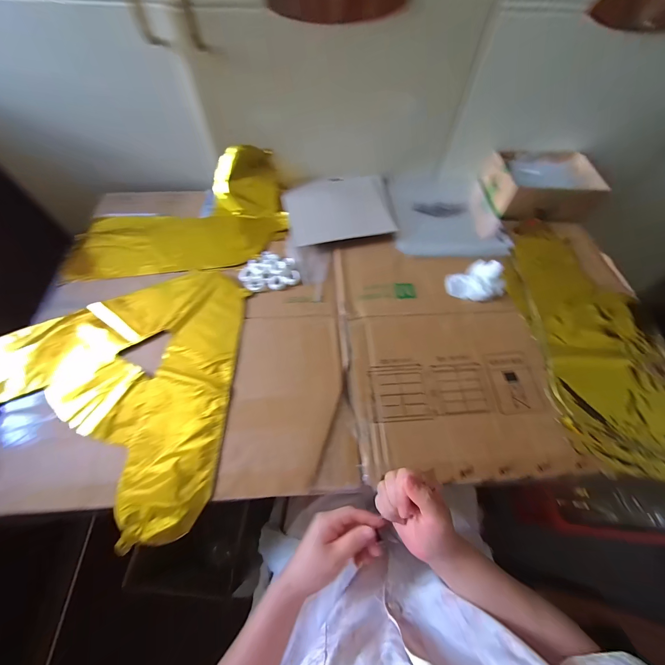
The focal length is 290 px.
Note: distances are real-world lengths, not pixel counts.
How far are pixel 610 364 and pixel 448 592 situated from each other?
1.319 ft

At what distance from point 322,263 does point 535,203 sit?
0.439m

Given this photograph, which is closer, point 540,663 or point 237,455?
point 540,663

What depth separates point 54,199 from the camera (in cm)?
65.4

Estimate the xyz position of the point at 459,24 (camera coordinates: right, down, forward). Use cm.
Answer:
(19.9, -48.4, 45.3)

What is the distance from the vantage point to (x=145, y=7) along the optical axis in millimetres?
393

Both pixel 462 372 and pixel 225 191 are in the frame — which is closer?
pixel 462 372

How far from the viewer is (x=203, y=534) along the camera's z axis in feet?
2.593

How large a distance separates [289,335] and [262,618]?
327mm

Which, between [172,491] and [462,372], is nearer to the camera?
[172,491]

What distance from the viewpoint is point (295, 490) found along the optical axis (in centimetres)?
35.5

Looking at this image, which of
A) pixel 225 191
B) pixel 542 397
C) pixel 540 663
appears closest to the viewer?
pixel 540 663

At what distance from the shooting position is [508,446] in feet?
1.273

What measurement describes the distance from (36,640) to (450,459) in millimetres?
1303

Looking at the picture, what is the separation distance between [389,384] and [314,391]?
0.357 ft

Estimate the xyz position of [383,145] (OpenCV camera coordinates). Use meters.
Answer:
(0.107, -0.392, 0.605)

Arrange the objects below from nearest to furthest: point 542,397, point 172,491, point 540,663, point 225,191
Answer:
point 540,663
point 172,491
point 542,397
point 225,191

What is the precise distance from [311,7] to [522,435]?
0.663 metres

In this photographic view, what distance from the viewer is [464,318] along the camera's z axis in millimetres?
483

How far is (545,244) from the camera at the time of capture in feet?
1.843

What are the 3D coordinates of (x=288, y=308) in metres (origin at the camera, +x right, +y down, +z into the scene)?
(-0.071, -0.038, 0.467)

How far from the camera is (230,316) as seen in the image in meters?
0.458

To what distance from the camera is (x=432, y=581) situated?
345 mm
